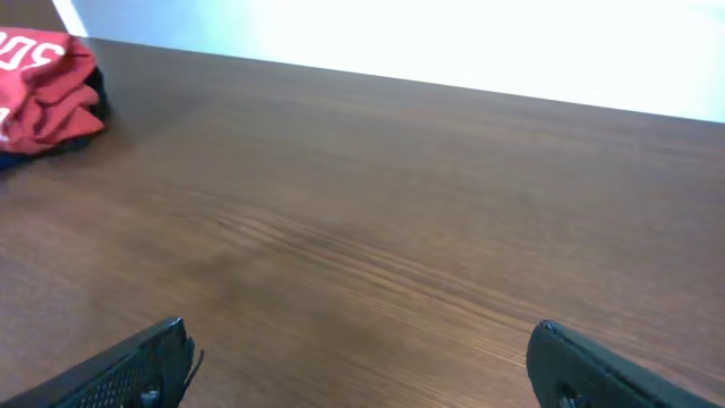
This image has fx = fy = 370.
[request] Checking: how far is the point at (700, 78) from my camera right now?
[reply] About 46.9 cm.
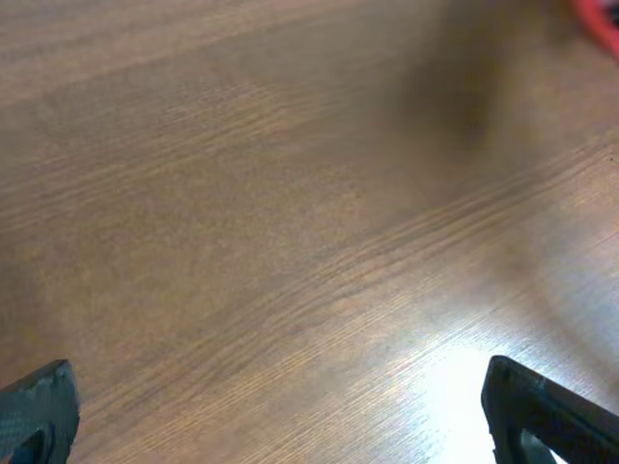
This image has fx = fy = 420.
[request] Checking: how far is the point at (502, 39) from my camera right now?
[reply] About 49.0 cm.
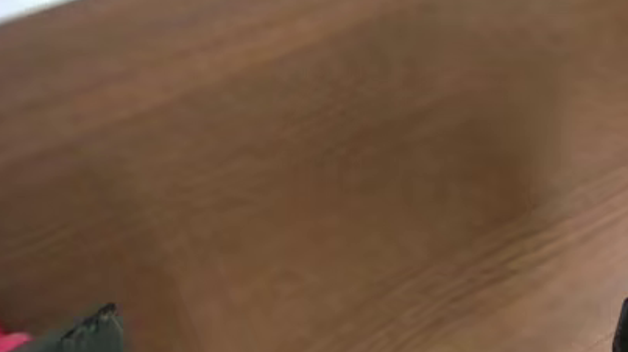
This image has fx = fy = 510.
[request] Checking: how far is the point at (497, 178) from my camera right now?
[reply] About 40.9 cm.
